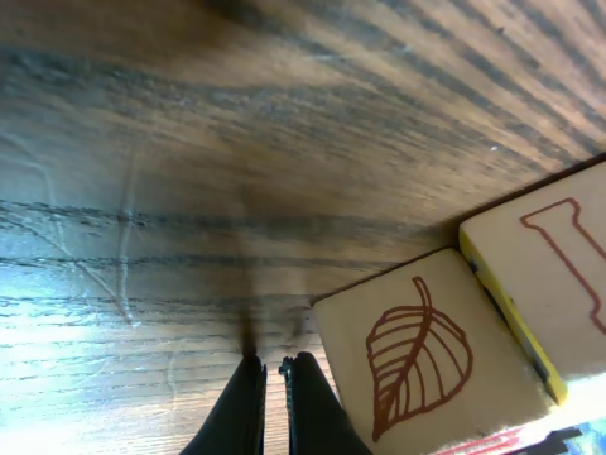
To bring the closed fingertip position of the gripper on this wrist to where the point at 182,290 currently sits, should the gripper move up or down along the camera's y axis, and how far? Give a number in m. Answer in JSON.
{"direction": "up", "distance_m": 0.024}

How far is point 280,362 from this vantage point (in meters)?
0.101

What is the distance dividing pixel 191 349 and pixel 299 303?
0.080 feet

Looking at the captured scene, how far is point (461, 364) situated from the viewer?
69mm

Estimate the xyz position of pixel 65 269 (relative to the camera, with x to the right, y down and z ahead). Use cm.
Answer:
(-3.2, 0.6, 5.2)

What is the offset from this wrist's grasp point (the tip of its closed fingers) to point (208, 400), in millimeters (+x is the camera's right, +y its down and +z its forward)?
(-17, 13, 14)

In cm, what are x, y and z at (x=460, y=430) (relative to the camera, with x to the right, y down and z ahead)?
(2.4, 3.1, 6.4)

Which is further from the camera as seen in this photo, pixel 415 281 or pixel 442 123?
pixel 415 281

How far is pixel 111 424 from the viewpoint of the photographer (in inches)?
4.07

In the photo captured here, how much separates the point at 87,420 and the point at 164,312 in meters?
0.053

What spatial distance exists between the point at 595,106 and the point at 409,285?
0.125 feet

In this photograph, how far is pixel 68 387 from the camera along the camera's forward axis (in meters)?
0.080

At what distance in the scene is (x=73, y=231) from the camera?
4.7 centimetres

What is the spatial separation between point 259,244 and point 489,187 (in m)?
0.037

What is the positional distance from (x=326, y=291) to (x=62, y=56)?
58 mm

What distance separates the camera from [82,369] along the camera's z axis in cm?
7.5

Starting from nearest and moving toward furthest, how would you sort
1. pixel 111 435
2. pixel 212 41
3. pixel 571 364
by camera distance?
pixel 212 41 < pixel 571 364 < pixel 111 435

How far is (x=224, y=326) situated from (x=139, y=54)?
0.180ft

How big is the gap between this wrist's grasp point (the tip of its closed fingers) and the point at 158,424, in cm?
4.4

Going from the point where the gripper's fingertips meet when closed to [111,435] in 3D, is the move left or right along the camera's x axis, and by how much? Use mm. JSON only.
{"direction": "left", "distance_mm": 45}

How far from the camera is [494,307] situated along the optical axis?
72mm

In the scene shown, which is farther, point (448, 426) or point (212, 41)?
point (448, 426)

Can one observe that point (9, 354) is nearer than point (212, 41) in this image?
No

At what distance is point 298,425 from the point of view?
0.064 m

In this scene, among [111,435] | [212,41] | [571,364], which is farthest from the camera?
[111,435]

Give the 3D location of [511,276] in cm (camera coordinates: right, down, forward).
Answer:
(3.2, 0.8, 6.6)

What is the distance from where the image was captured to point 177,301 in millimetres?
66
